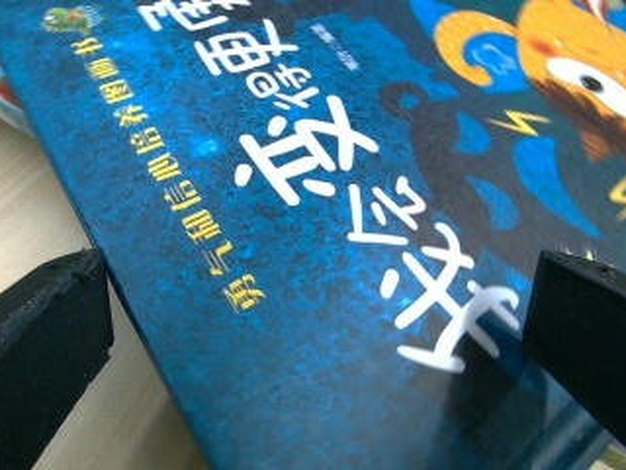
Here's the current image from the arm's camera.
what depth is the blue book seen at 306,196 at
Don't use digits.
Ten centimetres.
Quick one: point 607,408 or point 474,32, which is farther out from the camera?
Point 474,32.
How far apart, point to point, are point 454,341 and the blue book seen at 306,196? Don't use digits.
Four centimetres.
